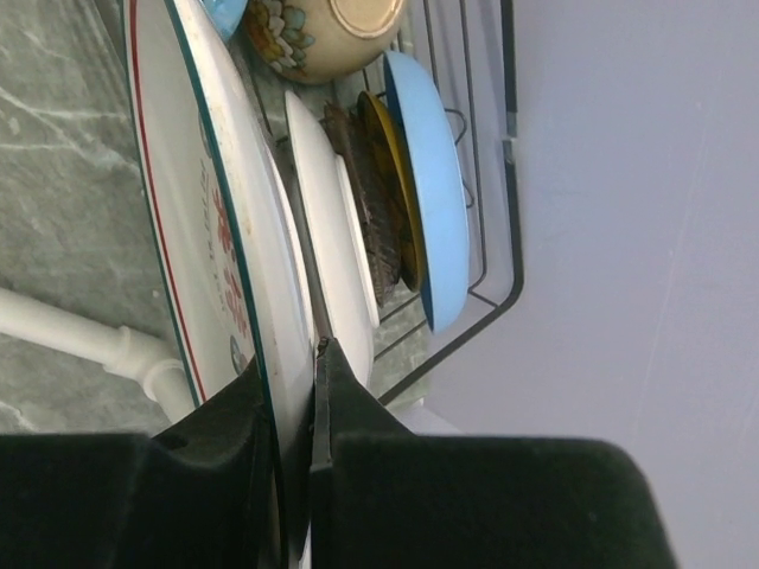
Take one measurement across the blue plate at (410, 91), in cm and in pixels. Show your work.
Actual size ~ 16.4 cm
Edges: (410, 57), (456, 319)
Apparent size = sqrt((456 - 410)**2 + (319 - 57)**2) = 266 px
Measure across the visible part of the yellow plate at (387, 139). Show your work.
Actual size ~ 12.9 cm
Edges: (373, 94), (423, 282)
Apparent size = sqrt((423 - 373)**2 + (282 - 94)**2) = 195 px
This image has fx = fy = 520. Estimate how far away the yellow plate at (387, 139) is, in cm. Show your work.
Depth = focal length * actual size / apparent size = 520 * 12.9 / 195 = 34.4 cm
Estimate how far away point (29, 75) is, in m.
0.290
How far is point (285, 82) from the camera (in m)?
0.383
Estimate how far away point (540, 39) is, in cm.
35.6
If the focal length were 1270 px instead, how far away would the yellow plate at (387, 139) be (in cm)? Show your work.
Depth = focal length * actual size / apparent size = 1270 * 12.9 / 195 = 84.0 cm
